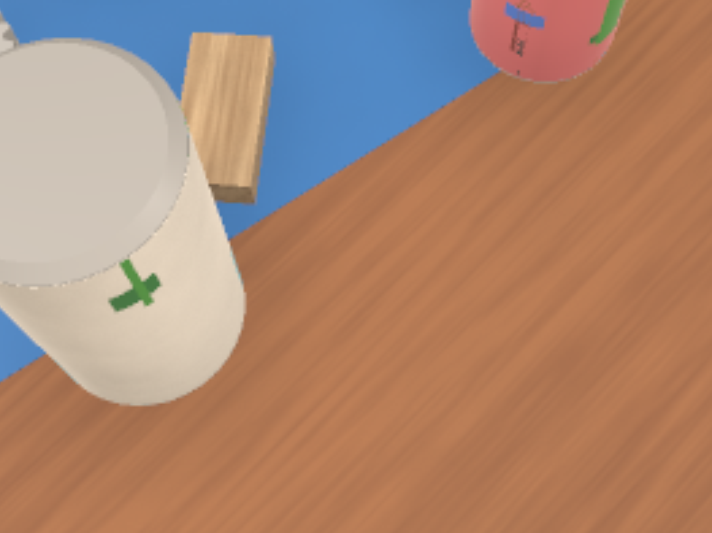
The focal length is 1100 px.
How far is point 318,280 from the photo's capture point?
374 millimetres

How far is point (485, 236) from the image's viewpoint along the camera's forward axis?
1.240ft

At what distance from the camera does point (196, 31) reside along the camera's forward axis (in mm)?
410

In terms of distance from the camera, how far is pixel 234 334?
0.354 meters

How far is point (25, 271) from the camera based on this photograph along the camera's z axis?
24.7 centimetres

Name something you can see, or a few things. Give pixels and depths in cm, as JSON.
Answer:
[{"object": "block", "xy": [228, 109], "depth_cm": 38.1}, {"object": "can", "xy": [85, 215], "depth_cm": 25.0}]

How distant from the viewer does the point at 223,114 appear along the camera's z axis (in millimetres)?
380
